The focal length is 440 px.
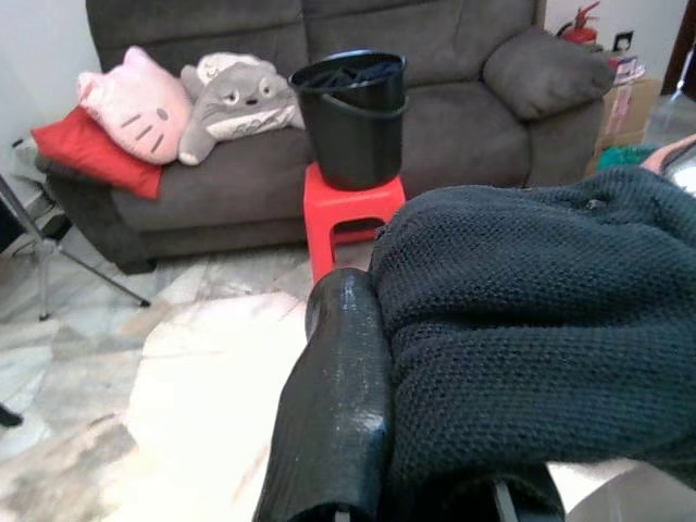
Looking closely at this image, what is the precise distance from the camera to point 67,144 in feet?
4.14

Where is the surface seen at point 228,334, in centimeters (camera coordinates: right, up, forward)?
(-37.0, -22.6, 131.4)

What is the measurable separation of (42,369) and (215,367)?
1.763ft

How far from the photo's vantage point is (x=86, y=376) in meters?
1.24

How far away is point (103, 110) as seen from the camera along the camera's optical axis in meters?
1.24

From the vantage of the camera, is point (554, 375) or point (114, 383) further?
point (114, 383)

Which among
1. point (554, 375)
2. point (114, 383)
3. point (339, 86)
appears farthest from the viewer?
point (114, 383)

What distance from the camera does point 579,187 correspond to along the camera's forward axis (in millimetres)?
86

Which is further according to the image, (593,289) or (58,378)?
(58,378)

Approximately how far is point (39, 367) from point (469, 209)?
1580 mm

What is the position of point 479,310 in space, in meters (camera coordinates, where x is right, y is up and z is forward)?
(0.018, -0.007, 0.062)

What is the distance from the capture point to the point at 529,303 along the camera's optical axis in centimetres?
6.1

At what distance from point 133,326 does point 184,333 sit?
187 millimetres

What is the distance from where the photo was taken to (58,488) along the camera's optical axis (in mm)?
1002

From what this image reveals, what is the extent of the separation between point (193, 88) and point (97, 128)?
31.2 cm

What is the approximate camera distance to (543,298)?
0.06 metres

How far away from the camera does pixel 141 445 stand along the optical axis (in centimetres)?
106.0

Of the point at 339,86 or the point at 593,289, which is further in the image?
the point at 339,86

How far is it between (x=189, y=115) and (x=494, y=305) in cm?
146.0

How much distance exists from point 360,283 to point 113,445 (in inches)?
48.64

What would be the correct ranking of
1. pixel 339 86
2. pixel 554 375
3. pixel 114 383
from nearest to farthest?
pixel 554 375
pixel 339 86
pixel 114 383

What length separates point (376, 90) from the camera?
93.1cm

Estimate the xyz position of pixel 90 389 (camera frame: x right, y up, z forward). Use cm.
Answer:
(-72.4, -36.3, 120.7)
